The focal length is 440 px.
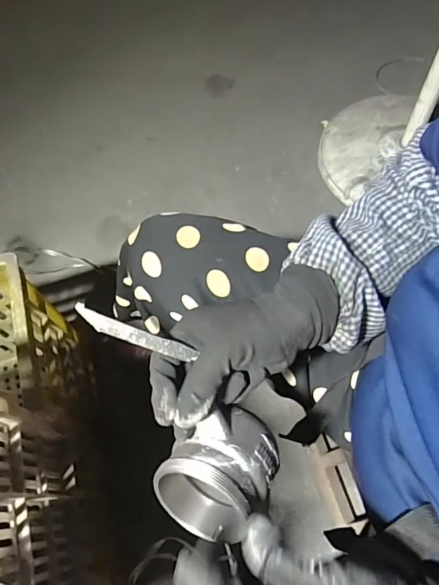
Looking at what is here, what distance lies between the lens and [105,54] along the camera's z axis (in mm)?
1347

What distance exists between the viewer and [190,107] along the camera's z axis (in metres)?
1.23

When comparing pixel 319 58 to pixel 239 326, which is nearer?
pixel 239 326

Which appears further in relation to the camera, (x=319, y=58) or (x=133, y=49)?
(x=133, y=49)

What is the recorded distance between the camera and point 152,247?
1.527ft

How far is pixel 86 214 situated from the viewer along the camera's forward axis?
1.07 meters

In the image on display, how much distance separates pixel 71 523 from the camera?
558mm

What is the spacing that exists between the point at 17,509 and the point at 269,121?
107.9 cm

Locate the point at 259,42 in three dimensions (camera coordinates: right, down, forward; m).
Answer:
(0.116, -0.724, 1.291)

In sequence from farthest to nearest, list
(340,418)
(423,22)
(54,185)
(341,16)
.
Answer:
(423,22) → (341,16) → (54,185) → (340,418)

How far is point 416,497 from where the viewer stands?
32.1cm

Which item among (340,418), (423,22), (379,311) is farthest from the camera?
(423,22)

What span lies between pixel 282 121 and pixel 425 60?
449 mm

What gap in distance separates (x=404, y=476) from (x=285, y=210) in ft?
2.61

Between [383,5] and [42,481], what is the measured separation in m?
1.58

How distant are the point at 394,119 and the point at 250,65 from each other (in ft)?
1.37

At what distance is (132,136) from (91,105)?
21.4 centimetres

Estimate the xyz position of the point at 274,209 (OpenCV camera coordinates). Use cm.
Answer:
(13.2, -19.9, 105.7)

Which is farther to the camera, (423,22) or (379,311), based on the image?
(423,22)

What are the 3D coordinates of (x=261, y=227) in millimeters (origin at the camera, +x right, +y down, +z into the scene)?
(101, -155, 1055)

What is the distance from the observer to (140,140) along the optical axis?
122.1cm

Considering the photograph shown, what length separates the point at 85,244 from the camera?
3.353 ft

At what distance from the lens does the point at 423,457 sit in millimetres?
304
